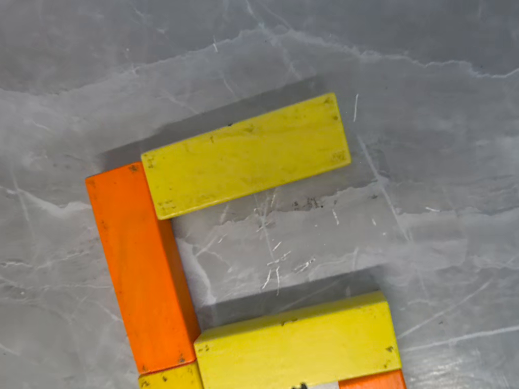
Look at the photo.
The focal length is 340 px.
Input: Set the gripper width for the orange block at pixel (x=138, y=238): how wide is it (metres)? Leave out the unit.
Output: 0.032
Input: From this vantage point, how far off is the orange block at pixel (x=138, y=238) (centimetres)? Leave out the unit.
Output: 15.7
